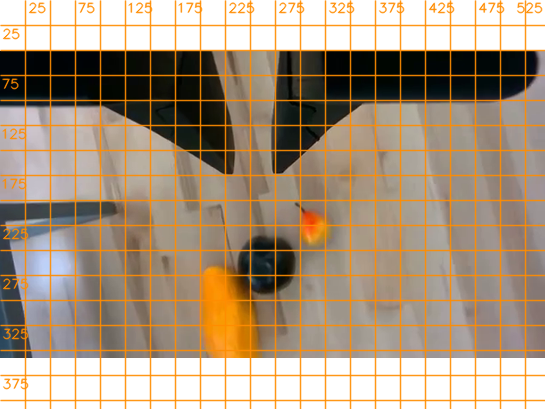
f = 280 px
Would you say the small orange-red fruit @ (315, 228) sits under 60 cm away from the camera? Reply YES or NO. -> YES.
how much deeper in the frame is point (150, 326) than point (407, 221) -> 5.5 cm.
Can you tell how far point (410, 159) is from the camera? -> 27.5 cm.
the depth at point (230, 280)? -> 28.0 cm.
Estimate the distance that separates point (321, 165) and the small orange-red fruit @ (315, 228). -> 6.8 cm.
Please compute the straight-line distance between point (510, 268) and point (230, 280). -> 26.9 cm.
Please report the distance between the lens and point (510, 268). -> 26.0 cm.
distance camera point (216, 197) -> 31.3 cm.
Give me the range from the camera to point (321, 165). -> 29.1 cm.
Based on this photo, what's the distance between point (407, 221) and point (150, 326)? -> 31.5 cm.
